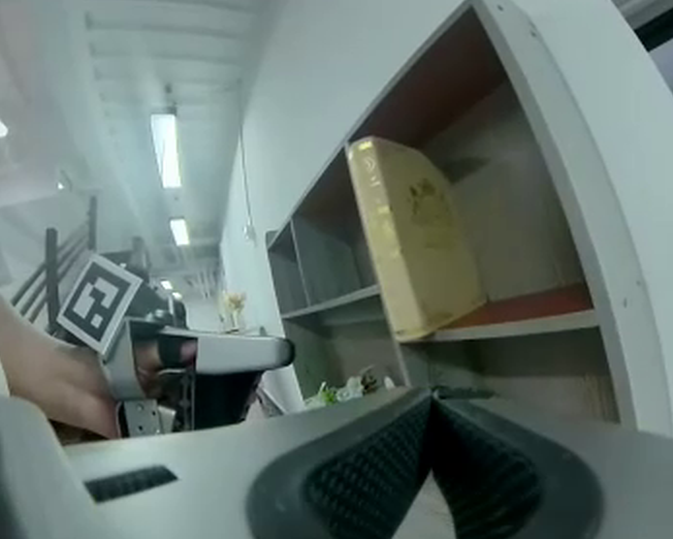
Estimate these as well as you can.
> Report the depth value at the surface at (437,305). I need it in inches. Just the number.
12.0
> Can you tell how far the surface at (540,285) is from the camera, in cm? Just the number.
29.5
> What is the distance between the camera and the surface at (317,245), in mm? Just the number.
698
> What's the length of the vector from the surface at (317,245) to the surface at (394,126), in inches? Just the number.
14.6
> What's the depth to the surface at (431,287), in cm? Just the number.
30.7
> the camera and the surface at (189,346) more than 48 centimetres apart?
no
